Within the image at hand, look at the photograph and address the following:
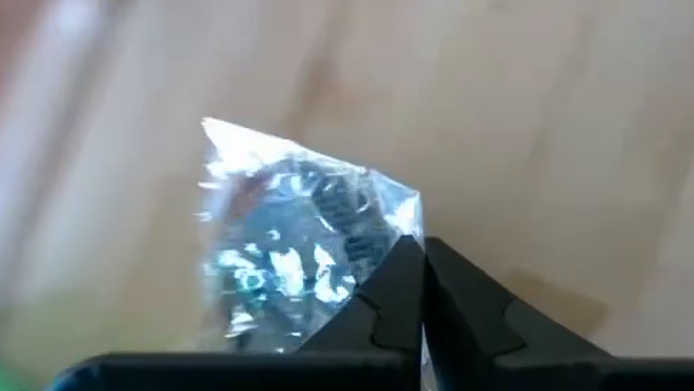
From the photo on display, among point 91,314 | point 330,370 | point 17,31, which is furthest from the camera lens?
point 17,31

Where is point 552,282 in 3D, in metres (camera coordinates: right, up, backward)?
(0.065, -0.027, -0.142)

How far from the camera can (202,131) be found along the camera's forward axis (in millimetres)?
183

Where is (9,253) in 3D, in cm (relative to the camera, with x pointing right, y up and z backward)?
(-14.5, -2.5, -20.7)

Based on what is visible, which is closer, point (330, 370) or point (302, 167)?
point (330, 370)

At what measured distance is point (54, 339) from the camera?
0.197 metres

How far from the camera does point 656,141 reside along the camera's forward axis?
13.5cm

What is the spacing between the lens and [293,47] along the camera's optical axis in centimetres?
17.4

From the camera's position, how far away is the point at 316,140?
6.63 inches

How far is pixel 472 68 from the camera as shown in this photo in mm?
153

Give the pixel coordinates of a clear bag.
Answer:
(295,236)

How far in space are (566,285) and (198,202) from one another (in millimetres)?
135

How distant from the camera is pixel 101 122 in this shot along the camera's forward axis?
0.647ft

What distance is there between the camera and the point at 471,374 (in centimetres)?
6.5

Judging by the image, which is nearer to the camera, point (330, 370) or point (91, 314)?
point (330, 370)

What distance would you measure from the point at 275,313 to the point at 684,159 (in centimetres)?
13.6

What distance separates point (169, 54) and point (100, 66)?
0.034 meters

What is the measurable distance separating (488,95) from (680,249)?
0.246 feet
